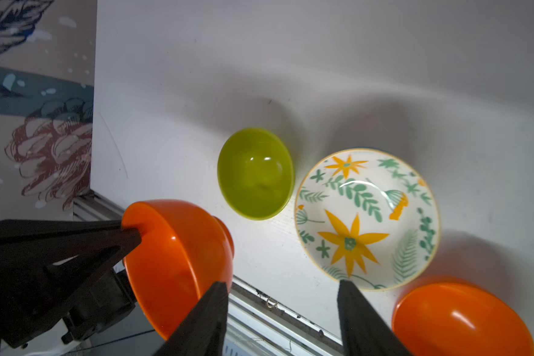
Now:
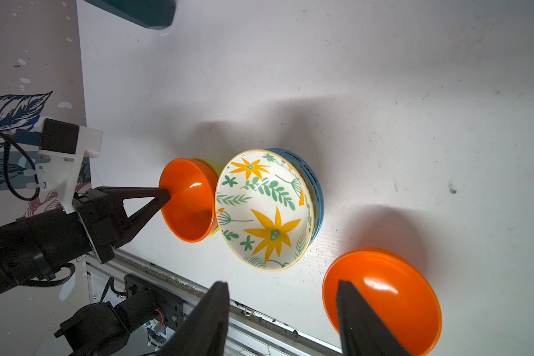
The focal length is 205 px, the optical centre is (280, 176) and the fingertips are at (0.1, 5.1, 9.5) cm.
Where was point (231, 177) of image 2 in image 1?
[322, 172]
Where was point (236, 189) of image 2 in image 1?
[318, 185]
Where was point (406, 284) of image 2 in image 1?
[490, 323]
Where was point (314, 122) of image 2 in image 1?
[410, 125]
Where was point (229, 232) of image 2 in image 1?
[306, 234]
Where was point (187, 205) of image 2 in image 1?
[245, 177]
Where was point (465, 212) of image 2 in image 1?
out of view
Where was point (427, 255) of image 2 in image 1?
[515, 295]
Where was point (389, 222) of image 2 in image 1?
[472, 253]
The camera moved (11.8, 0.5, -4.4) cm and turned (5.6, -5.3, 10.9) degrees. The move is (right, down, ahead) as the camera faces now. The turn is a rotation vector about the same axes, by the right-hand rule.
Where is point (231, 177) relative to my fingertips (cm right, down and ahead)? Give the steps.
Match in image 1: (322, 172)
Lens distortion: small
Corrected for the turn = (322, 172) rotated by (-5.6, 5.3, -10.9) degrees = (343, 182)
Disparity in x = 343 - 231 = 112 px
Pixels from centre = 343 - 280 = 63 px
Depth = (focal length * move right - pixels from centre * move ahead) / disparity = (205 * 11.8 - 63 * (-4.4)) / 112 = (2419 - (-277.2)) / 112 = 2696.2 / 112 = 24.1 cm
Right of the camera = (x - centre x) * depth / focal length = (231 - 280) * 24.1 / 205 = -5.8 cm
Down from the camera = (y - centre y) * depth / focal length = (177 - 176) * 24.1 / 205 = 0.1 cm
Offset = (right, down, depth) - fingertips = (-5.8, 0.1, 24.1) - (0.1, 5.1, 9.5) = (-5.9, -5.0, 14.6) cm
Between the fingers? no
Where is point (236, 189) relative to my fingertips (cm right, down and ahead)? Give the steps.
Match in image 1: (318, 185)
Lens distortion: small
Corrected for the turn = (318, 185) rotated by (-5.6, 5.3, -10.9) degrees = (341, 196)
Disparity in x = 341 - 236 = 105 px
Pixels from centre = 341 - 280 = 61 px
Depth = (focal length * move right - pixels from centre * move ahead) / disparity = (205 * 11.8 - 61 * (-4.4)) / 105 = (2419 - (-268.4)) / 105 = 2687.4 / 105 = 25.6 cm
Right of the camera = (x - centre x) * depth / focal length = (236 - 280) * 25.6 / 205 = -5.5 cm
Down from the camera = (y - centre y) * depth / focal length = (189 - 176) * 25.6 / 205 = 1.6 cm
Offset = (right, down, depth) - fingertips = (-5.5, 1.6, 25.6) - (0.1, 5.1, 9.5) = (-5.6, -3.5, 16.1) cm
Between the fingers? no
